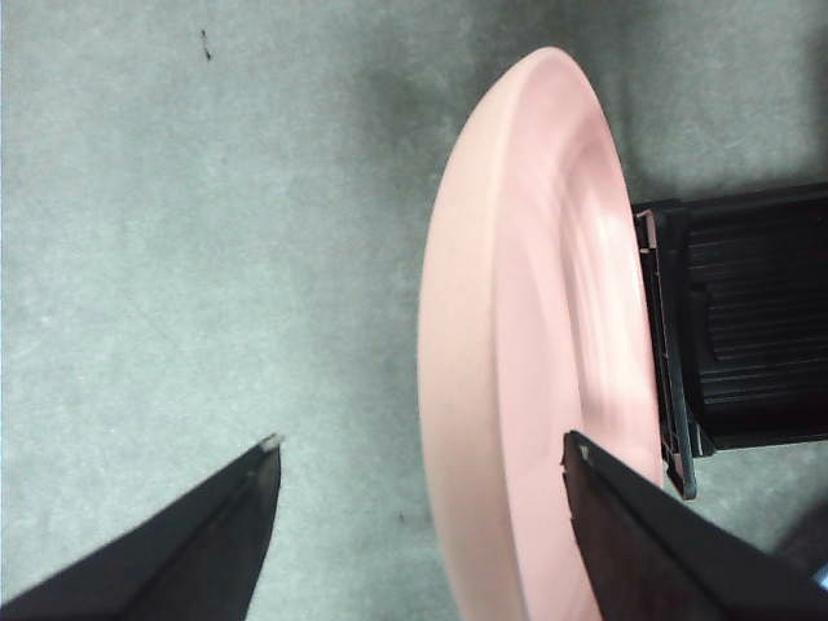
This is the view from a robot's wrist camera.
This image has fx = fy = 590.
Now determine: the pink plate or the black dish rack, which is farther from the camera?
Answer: the black dish rack
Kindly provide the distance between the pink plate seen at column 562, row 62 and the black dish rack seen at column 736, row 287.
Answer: 0.150 metres or so.
